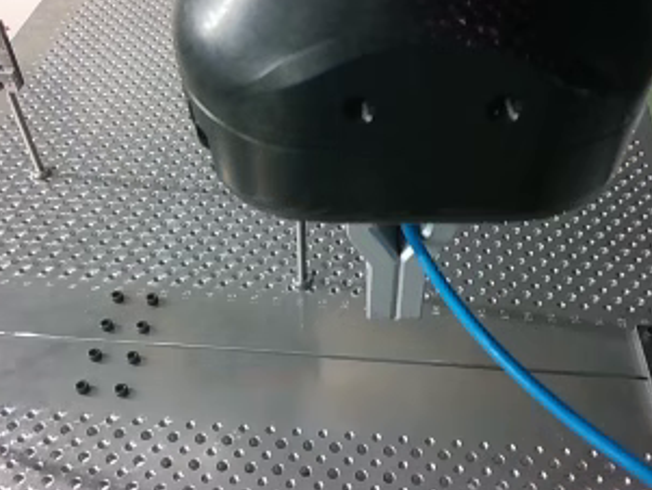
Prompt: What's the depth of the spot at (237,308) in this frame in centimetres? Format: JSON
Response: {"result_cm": 56.8}

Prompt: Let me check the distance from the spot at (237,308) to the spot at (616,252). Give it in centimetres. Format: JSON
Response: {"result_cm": 35.8}

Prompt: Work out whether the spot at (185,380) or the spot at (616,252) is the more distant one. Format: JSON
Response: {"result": "spot at (616,252)"}

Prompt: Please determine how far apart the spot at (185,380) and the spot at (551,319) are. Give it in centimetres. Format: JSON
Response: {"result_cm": 31.0}

